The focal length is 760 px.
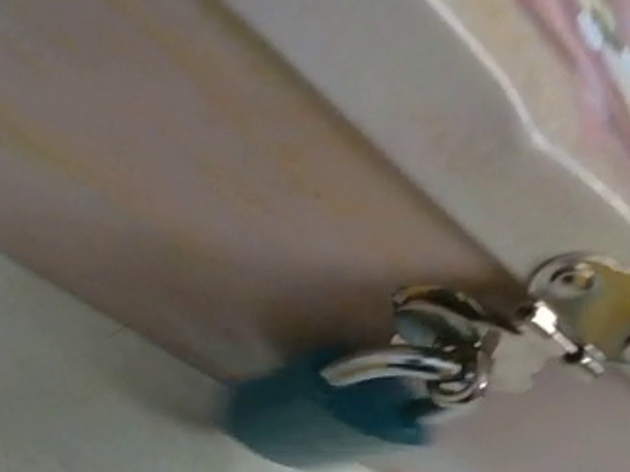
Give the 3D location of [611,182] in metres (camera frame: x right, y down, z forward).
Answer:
(0.031, -0.006, 0.077)

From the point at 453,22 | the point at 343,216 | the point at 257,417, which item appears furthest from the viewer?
the point at 257,417

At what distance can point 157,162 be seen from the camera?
9.1cm

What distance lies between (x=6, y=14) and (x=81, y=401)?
0.214 feet

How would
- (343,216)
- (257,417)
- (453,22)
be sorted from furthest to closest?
(257,417)
(343,216)
(453,22)

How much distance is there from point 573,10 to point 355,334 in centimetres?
5.3

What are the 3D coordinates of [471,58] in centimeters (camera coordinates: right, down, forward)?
(1.4, -1.6, 6.7)

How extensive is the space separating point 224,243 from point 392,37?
1.73 inches

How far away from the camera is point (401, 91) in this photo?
0.070 metres

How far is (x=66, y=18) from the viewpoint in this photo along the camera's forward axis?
0.249 feet

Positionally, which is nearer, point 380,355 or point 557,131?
point 557,131

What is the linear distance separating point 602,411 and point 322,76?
2.84 inches

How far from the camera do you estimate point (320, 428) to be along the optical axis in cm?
11.7

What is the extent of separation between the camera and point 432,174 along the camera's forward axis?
77 mm

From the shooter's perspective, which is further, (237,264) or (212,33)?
(237,264)

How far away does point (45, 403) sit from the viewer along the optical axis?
11.7 centimetres

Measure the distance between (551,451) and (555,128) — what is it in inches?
2.96

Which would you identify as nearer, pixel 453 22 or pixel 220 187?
pixel 453 22

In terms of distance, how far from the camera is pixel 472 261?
0.089 metres

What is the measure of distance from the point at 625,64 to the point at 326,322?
5.3cm

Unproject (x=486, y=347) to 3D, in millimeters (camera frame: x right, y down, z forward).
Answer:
(22, 14, 96)

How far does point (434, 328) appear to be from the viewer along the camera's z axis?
98 mm

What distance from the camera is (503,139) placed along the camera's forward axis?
0.237 feet
